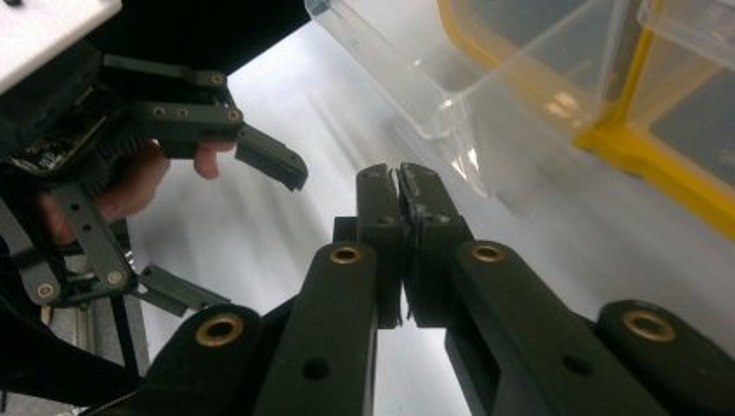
How distant is pixel (510,257) from pixel (607,271), in cm? No need to be exact.
Answer: 14
How distant is pixel (713,193) from pixel (30,170), in cm? No need to be exact.
Answer: 28
How distant is pixel (475,207) from pixel (207,82), in cm? No need to be exact.
Answer: 16
Give me the depth of pixel (460,361). (in cm) No need to be exact.
Answer: 8
Which has the larger depth value, pixel (510,257) or pixel (713,193)?
Answer: pixel (713,193)
Camera-to-pixel (207,82) range, in cm? No need to be exact.
Answer: 19
How far away does pixel (30,170) sit from the point where this was shot, in cm? No need to be exact.
Answer: 15
What is the depth value of pixel (607,271), in cm? No need to be exact.
Answer: 18
